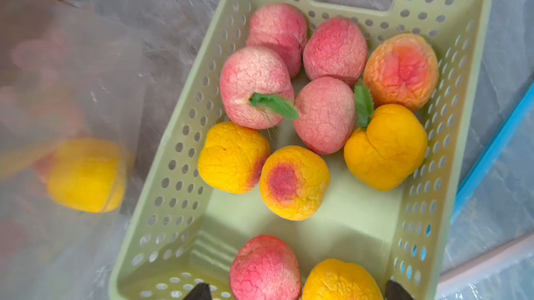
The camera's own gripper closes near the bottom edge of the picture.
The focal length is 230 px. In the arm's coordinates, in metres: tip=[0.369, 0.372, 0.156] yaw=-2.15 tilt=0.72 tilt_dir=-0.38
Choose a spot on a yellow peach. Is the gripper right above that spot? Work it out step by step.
Yellow peach: at (83, 176)
Where the gripper would land: (323, 255)
Offset right in the picture ≈ -0.205 m
Offset up in the picture ≈ 0.065 m
Picture right, in the arm's axes = (cos(yaw), sin(yaw)) = (cos(-2.15), sin(-2.15)) = (-0.547, -0.837)
Picture up, in the arm's axes = (-sin(yaw), cos(yaw)) = (0.837, -0.547)
Move = offset right · picture right + offset up · picture up = -0.205 · (-0.547, -0.837) + 0.065 · (0.837, -0.547) = (0.167, 0.136) m
Target = tip + move = (0.369, 0.372) + (0.167, 0.136) = (0.536, 0.508) m
Distance to move = √(0.167² + 0.136²) = 0.215 m
Lined up (within 0.02 m)? 0.215 ≥ 0.02, so no
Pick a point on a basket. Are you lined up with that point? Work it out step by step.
Basket: at (450, 79)
Where the gripper would land: (323, 255)
Offset right in the picture ≈ 0.109 m
Offset up in the picture ≈ 0.133 m
Picture right, in the arm's axes = (cos(yaw), sin(yaw)) = (cos(-2.15), sin(-2.15)) = (-0.547, -0.837)
Picture up, in the arm's axes = (-sin(yaw), cos(yaw)) = (0.837, -0.547)
Move = offset right · picture right + offset up · picture up = 0.109 · (-0.547, -0.837) + 0.133 · (0.837, -0.547) = (0.052, -0.164) m
Target = tip + move = (0.369, 0.372) + (0.052, -0.164) = (0.421, 0.208) m
Distance to move = √(0.052² + (-0.164)²) = 0.172 m
Lined up (within 0.02 m)? 0.172 ≥ 0.02, so no
